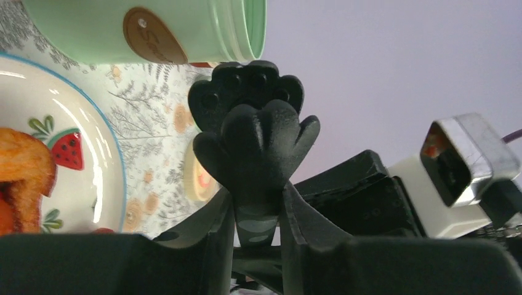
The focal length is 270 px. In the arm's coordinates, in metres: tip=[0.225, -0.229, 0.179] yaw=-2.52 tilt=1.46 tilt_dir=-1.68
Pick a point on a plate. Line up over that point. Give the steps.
Plate: at (49, 110)
Where the gripper would land: (258, 183)
Gap right in the picture ≈ 0.020 m, ignoring height (the point only appears left of the landing spot because of the viewpoint)
Gap up in the picture ≈ 0.046 m
Picture right, in the arm's axes = (cos(yaw), sin(yaw)) = (cos(-2.52), sin(-2.52)) = (-0.813, -0.582)
Picture up, in the arm's axes = (-sin(yaw), cos(yaw)) = (0.582, -0.813)
Move = gap right × picture right + gap up × picture up = 0.020 × (-0.813, -0.582) + 0.046 × (0.582, -0.813) = (0.011, -0.049) m
Target = tip + move = (0.225, -0.229) + (0.011, -0.049) = (0.236, -0.278) m
Distance to move = √(0.011² + (-0.049)²) = 0.050 m
Lined up already (within 0.02 m)? 0.050 ≥ 0.02, so no
